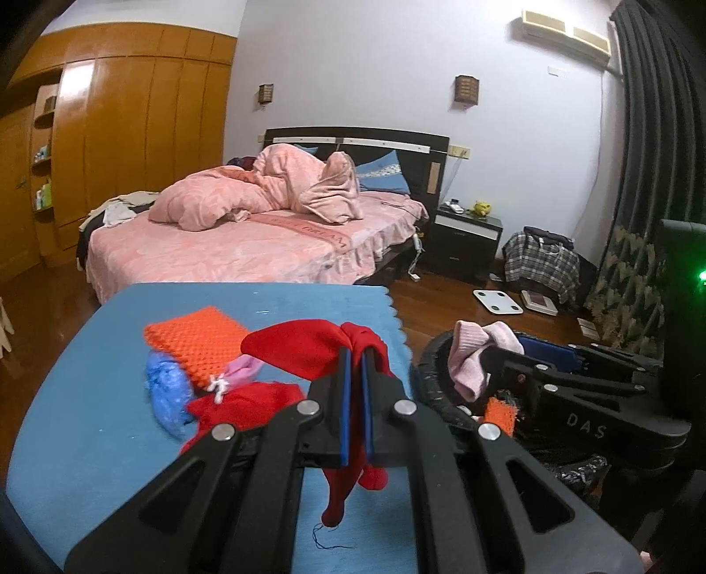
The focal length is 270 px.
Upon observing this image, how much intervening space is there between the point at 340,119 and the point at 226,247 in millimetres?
2041

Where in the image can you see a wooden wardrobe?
(132, 132)

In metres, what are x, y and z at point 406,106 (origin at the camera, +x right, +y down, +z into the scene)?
(0.435, -1.553, 1.884)

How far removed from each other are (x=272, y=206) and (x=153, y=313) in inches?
39.15

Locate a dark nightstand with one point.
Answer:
[468,239]

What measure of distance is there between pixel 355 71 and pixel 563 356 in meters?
2.740

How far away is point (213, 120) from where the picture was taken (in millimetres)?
2635

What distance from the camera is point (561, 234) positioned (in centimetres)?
167.3

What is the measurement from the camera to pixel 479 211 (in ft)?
6.094

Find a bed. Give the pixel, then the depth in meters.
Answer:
(247, 247), 0.816 meters

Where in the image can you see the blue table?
(88, 375)

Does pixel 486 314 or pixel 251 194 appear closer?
pixel 251 194

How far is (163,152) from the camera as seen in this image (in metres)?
2.235

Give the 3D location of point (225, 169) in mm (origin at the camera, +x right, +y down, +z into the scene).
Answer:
(-716, -664, 1270)

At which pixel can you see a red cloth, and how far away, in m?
(308, 349), 0.135 m

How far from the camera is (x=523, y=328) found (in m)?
1.388

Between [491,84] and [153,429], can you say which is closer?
[153,429]

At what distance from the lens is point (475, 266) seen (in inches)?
70.27

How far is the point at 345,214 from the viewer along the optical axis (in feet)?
3.851

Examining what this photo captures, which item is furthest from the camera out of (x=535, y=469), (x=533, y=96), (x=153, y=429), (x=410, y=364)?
(x=533, y=96)

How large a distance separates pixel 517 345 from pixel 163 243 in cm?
102.8

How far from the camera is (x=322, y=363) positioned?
131mm
